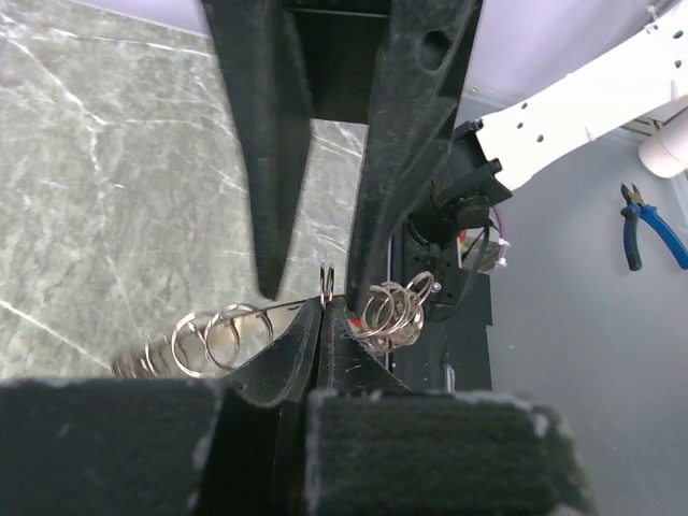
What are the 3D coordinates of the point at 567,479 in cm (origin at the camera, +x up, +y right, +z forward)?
(-1.6, 1.6, 3.0)

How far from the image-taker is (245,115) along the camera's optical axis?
0.381ft

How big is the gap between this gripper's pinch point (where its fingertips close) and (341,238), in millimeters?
347

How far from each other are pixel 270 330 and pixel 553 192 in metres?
0.46

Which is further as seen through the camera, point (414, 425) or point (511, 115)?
point (511, 115)

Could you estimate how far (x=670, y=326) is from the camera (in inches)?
22.30

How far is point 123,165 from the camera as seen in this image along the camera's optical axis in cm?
46.1

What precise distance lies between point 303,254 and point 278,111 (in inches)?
14.08

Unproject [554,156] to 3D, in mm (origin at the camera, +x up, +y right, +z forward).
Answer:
(93, 188, 371)

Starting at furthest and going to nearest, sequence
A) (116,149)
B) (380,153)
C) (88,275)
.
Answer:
(116,149)
(88,275)
(380,153)

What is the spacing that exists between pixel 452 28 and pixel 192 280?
1.252 ft

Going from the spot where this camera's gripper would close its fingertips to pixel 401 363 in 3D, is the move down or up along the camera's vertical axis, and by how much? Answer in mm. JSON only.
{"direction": "down", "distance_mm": 91}

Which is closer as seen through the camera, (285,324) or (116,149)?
(285,324)

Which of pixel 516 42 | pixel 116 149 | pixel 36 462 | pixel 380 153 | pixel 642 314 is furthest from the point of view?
pixel 516 42

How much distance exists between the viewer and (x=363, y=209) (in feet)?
0.39

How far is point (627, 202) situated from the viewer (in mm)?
642

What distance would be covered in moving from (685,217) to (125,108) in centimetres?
83.9

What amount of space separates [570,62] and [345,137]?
376mm

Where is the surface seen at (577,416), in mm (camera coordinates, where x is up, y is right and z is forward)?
(-176, 266, 471)

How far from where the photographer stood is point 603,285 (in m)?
0.57

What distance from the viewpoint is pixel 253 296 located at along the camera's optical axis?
436mm

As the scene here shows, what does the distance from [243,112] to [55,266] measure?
1.241 ft

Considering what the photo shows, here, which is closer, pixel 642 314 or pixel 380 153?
pixel 380 153

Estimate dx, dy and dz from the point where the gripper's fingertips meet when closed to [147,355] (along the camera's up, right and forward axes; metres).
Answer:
(-0.068, -0.171, 0.231)

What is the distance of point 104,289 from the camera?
0.40 m

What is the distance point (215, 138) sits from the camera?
507 millimetres

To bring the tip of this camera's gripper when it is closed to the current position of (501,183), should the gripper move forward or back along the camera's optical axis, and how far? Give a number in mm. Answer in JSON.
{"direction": "forward", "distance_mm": 242}
